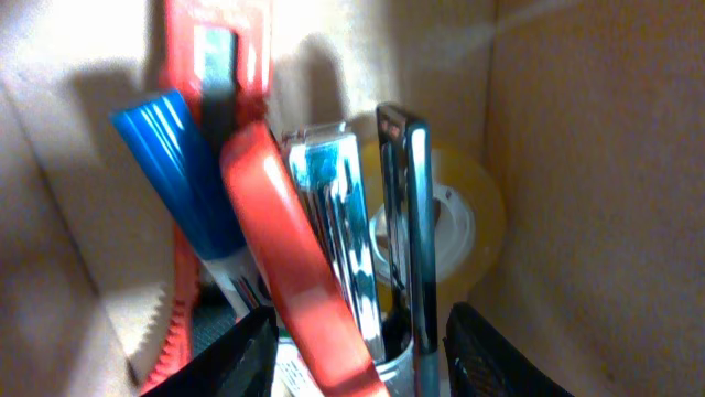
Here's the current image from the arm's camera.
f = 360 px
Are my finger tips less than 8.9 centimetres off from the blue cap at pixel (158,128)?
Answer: yes
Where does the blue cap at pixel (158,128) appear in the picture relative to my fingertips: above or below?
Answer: above
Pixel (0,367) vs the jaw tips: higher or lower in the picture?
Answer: lower
